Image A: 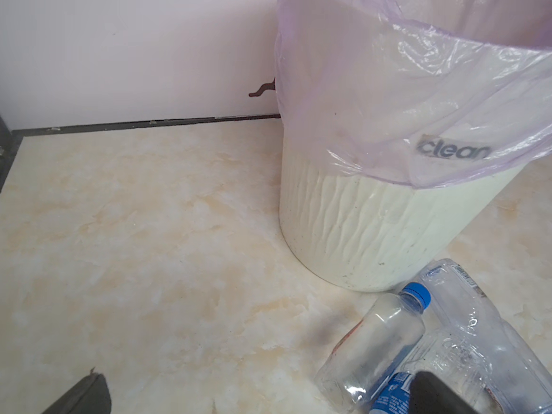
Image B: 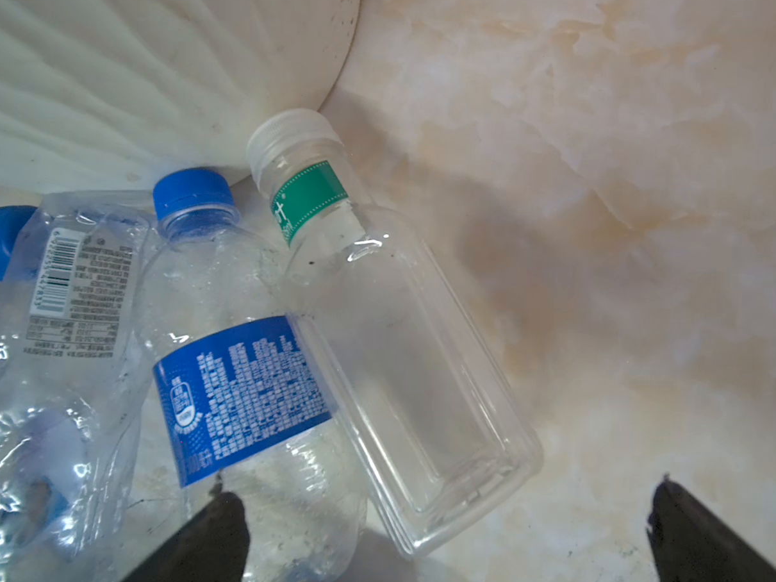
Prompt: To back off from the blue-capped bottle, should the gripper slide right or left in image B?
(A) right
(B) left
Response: (A)

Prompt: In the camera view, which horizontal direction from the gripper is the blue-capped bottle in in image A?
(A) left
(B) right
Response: (B)

